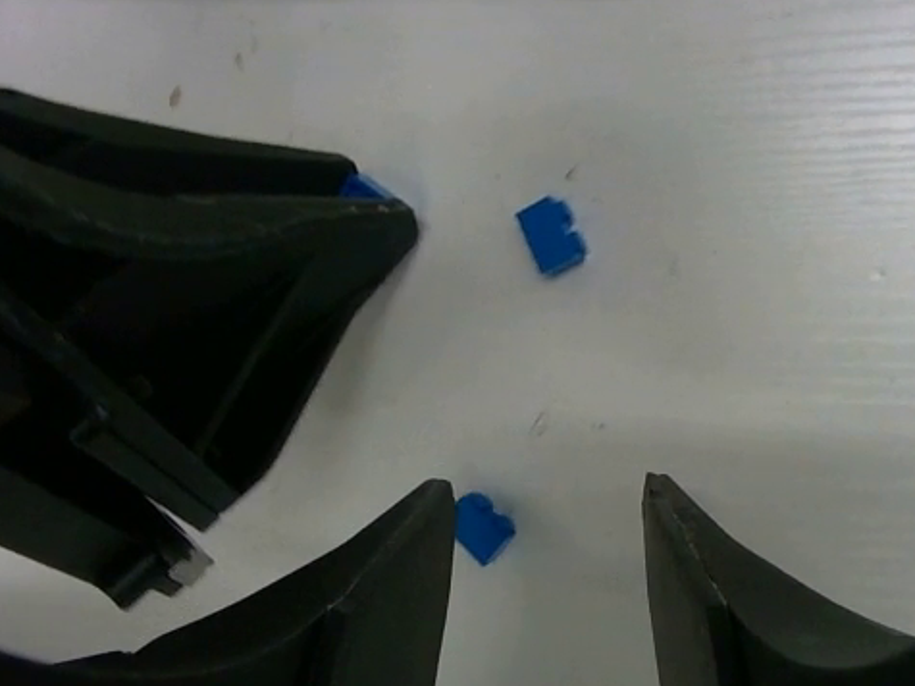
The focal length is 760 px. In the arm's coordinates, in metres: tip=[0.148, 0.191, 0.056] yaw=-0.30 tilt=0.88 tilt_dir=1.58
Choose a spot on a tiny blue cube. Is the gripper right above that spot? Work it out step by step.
Tiny blue cube: pixel (559, 249)
Where the gripper would land: (606, 466)
Error right in the image ≈ -0.008 m
Error up in the image ≈ 0.052 m
Image right, in the arm's axes = (cos(yaw), sin(yaw)) = (cos(-0.30), sin(-0.30)) = (0.955, -0.296)
Image up, in the arm's axes = (-sin(yaw), cos(yaw)) = (0.296, 0.955)
Move = error right · image right + error up · image up = -0.008 · (0.955, -0.296) + 0.052 · (0.296, 0.955) = (0.008, 0.052) m
Goal = tip + move = (0.148, 0.191) + (0.008, 0.052) = (0.156, 0.243) m
Distance to move = √(0.008² + 0.052²) = 0.053 m
Lined up (within 0.02 m)? 0.053 ≥ 0.02, so no
